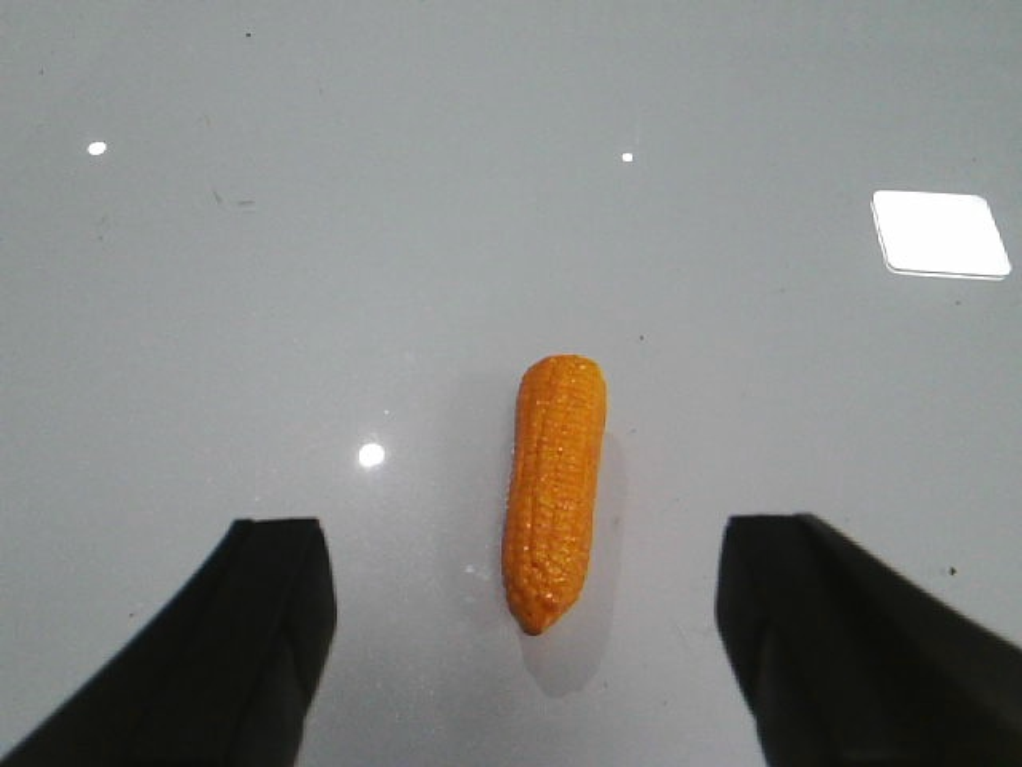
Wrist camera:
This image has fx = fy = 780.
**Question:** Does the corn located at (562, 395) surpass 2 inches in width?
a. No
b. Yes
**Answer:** a

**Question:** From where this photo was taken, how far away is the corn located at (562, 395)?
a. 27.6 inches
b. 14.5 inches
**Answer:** b

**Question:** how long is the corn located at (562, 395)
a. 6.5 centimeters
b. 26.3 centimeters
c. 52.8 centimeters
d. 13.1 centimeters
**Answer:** d

